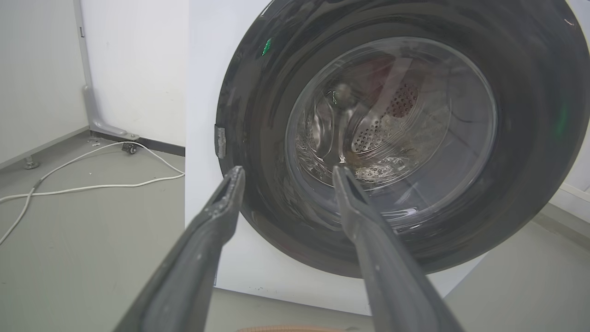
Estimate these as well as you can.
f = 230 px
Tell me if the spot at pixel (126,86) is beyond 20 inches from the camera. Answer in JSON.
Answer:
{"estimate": true}
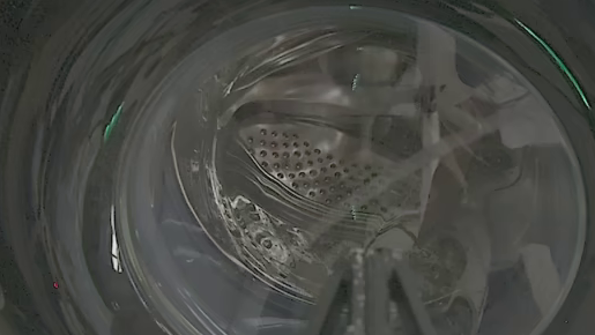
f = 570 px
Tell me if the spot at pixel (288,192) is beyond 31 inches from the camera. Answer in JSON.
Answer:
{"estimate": false}
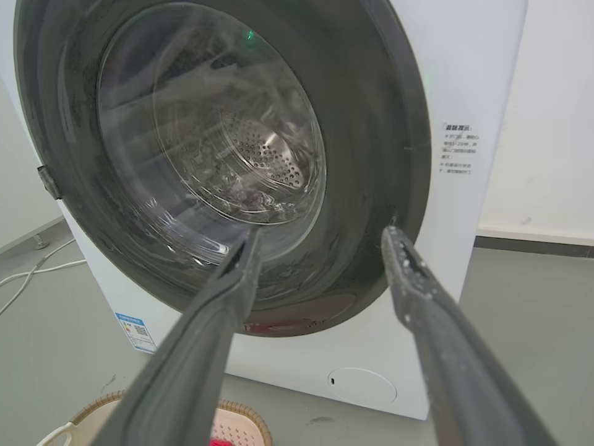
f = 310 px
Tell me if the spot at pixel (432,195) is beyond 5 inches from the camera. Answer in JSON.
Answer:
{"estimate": true}
